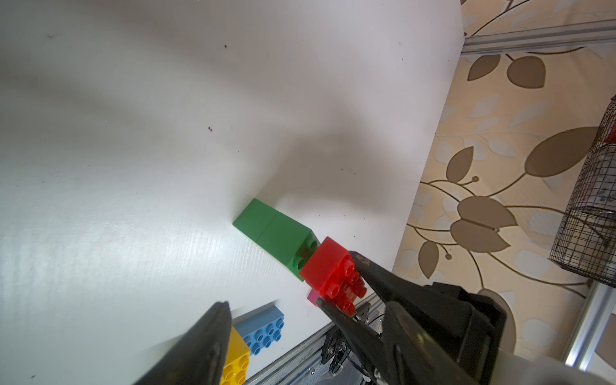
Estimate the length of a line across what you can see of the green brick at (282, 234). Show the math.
True size ≈ 3.1 cm
Endpoints: (268, 251), (294, 220)
Size in pixels = √((294 − 268)² + (251 − 220)²) = 40 px
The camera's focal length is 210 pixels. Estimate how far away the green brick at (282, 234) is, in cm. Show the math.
Depth = focal length × true size / size in pixels = 210 × 3.1 / 40 = 16.3 cm
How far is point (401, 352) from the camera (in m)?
0.08
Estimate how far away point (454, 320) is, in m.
0.15
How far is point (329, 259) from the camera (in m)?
0.15
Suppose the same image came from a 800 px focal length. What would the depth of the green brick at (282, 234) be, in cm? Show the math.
Depth = focal length × true size / size in pixels = 800 × 3.1 / 40 = 62.0 cm
